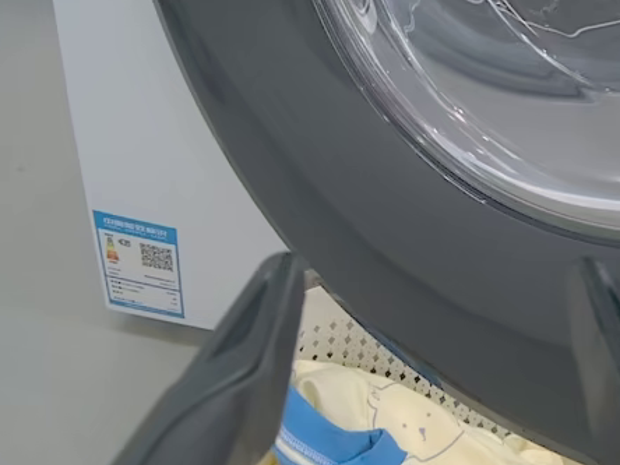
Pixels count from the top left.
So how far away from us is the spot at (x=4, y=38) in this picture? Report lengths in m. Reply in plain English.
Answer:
That's 0.965 m.
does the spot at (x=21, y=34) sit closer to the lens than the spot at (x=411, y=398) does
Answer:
nope
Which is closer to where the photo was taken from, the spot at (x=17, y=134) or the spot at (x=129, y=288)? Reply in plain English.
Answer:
Pretty sure it's the spot at (x=129, y=288).
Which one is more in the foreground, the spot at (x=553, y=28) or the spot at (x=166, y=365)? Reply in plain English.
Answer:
The spot at (x=553, y=28) is closer to the camera.
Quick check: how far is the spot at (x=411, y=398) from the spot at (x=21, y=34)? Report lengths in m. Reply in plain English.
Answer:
Approximately 0.780 m.
